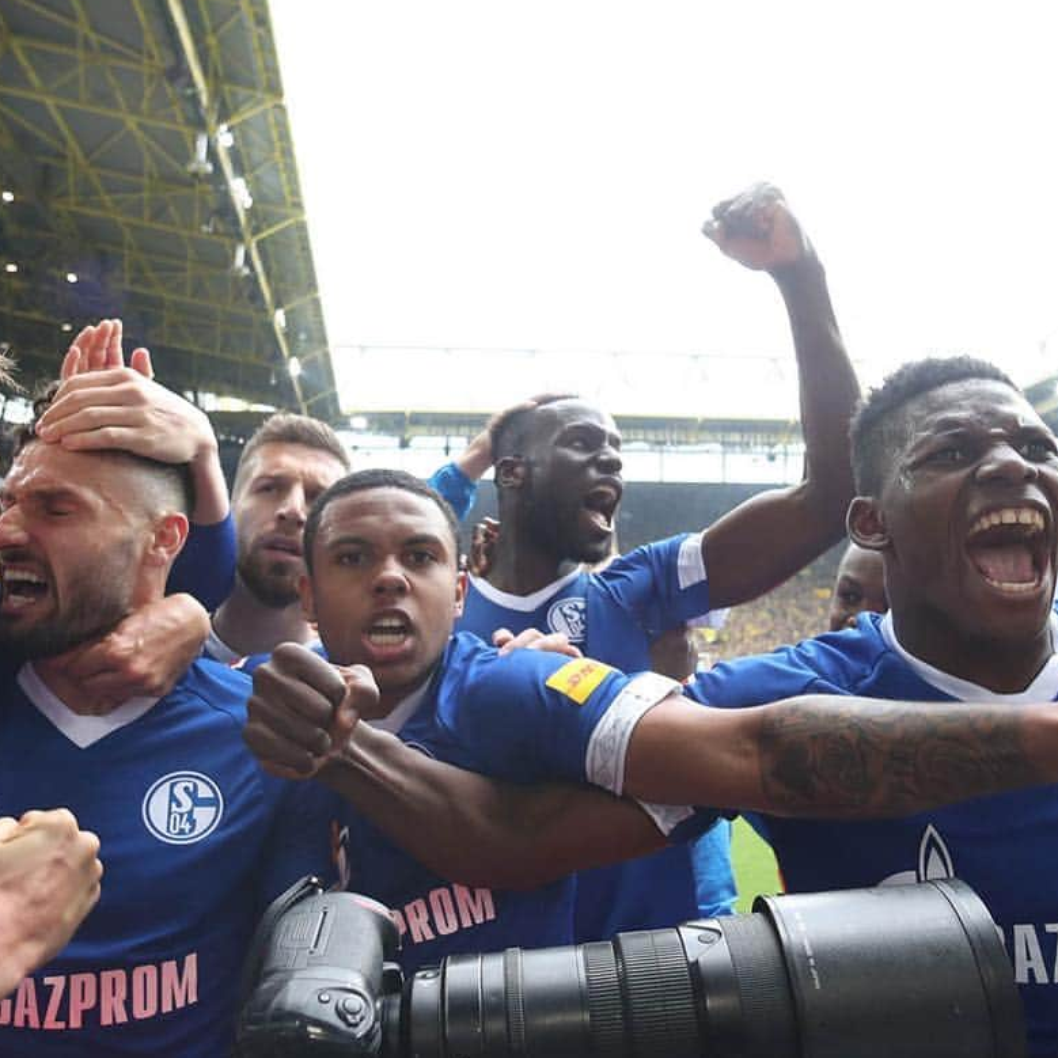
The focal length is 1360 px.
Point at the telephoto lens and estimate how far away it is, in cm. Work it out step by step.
Location: (727, 1020)
Opposite edges: (385, 1042), (1017, 997)
Apparent span = sqrt((1017 - 385)^2 + (1042 - 997)^2) = 634 px
Physical span: about 42.5 cm
Depth = focal length * physical span / apparent span = 1360 * 42.5 / 634 = 91.2 cm
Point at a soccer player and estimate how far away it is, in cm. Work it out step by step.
Location: (678, 568)
Opposite edges: (577, 932), (772, 192)
Apparent span = sqrt((772 - 577)^2 + (932 - 192)^2) = 765 px
Physical span: about 118.4 cm
Depth = focal length * physical span / apparent span = 1360 * 118.4 / 765 = 210.5 cm
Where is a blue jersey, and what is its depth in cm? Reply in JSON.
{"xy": [144, 911], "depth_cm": 126.5}
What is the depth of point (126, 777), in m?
1.32
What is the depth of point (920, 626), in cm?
132.8
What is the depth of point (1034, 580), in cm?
127.1
